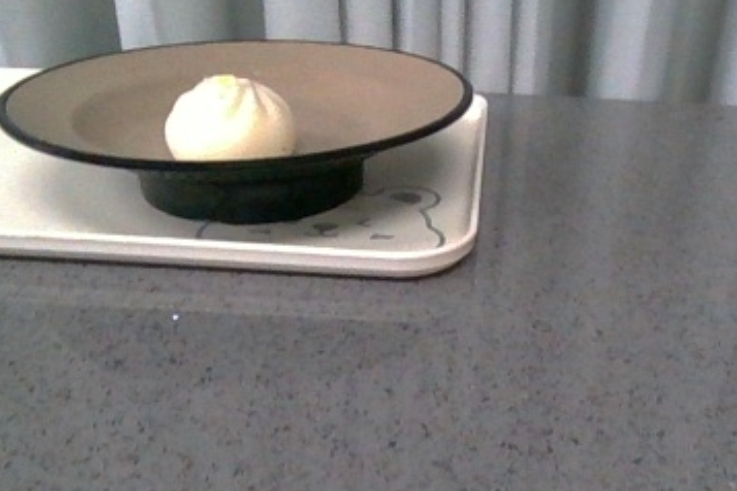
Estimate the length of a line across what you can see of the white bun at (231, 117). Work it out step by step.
Real span ≈ 5.7 cm
Edge pixels: (168, 117), (292, 117)
Span in pixels = 292 - 168 = 124 px
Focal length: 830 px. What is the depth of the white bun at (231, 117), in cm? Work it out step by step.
Depth = focal length * real span / span in pixels = 830 * 5.7 / 124 = 38.2 cm
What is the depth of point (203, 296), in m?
0.343
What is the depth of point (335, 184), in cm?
40.6
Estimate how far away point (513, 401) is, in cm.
28.2
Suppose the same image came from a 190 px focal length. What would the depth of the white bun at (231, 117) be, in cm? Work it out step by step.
Depth = focal length * real span / span in pixels = 190 * 5.7 / 124 = 8.7 cm
